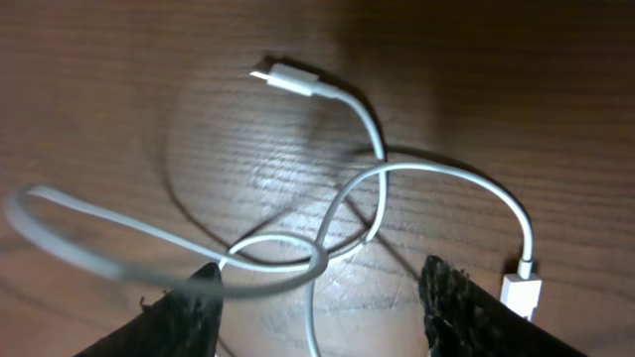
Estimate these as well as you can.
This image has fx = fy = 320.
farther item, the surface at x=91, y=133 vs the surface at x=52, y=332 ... The surface at x=52, y=332.
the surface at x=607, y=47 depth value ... 0.103 m.
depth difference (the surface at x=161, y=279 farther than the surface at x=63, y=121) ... 0.028 m.
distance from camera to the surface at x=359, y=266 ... 0.149 m.
